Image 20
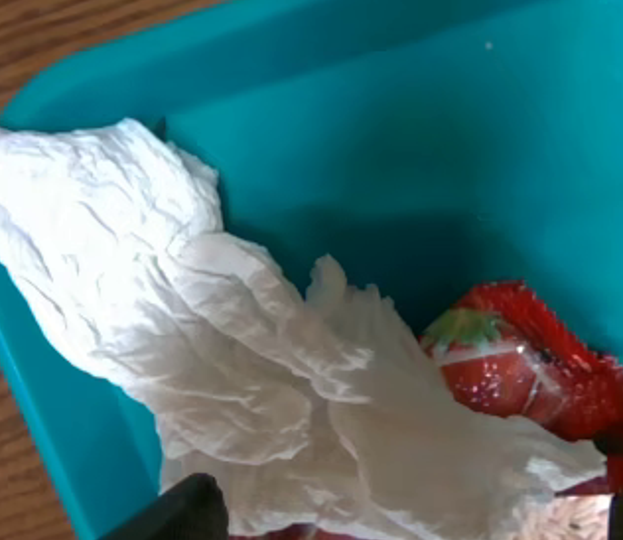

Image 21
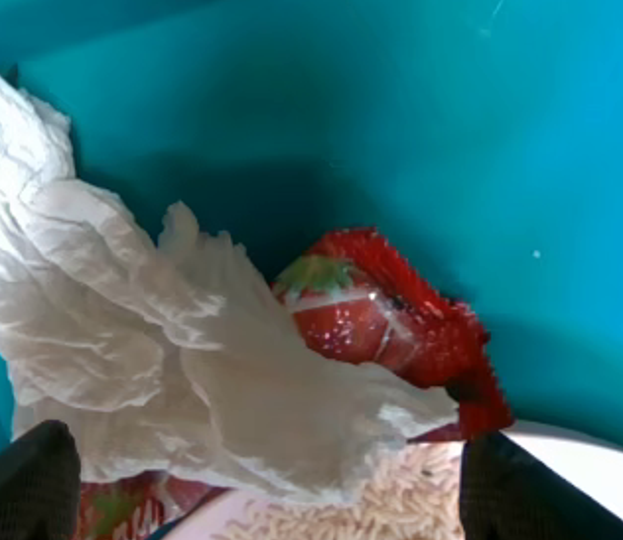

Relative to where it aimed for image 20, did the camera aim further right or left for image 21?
right

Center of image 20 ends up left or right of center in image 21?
left

